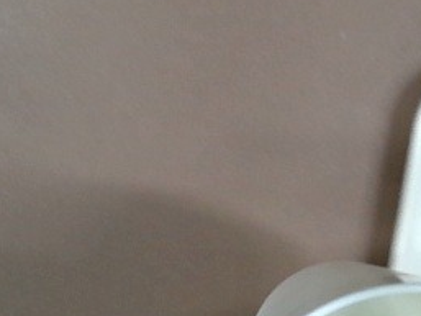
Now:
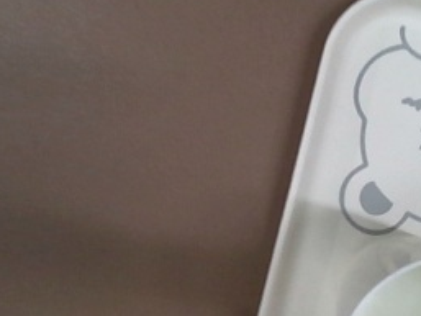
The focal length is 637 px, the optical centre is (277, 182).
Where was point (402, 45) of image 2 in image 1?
out of view
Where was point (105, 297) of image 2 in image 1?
out of view
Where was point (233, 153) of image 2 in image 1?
[319, 242]
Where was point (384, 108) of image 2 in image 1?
out of view
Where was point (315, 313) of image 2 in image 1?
out of view
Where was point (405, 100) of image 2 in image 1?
out of view
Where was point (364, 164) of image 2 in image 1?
out of view
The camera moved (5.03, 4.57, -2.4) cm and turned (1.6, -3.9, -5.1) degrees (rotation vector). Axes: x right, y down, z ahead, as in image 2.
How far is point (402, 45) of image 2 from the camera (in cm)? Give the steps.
In image 1: out of view, so can't triangulate
Depth by eye: about 27.0 cm
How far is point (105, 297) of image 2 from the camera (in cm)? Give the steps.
In image 1: out of view, so can't triangulate
Depth by eye: about 27.8 cm
